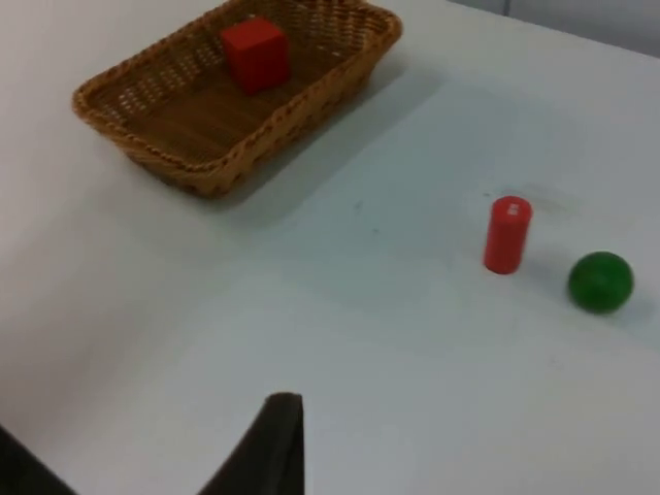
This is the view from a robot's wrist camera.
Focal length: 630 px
1. Calculate the distance from the red block near (255, 45) to the basket near (170, 105).
1) 5.2 centimetres 2) 10.8 centimetres 3) 22.5 centimetres
2
2. How wide is the red block near (255, 45), for grasping purposes?
1) 3.8 centimetres 2) 2.3 centimetres 3) 6.1 centimetres
3
3. Is the red cylinder's width under 4 centimetres?
1) Yes 2) No
1
4. Say how far the ball near (601, 281) is from the red cylinder near (509, 211).
1) 4.5 centimetres 2) 7.8 centimetres
2
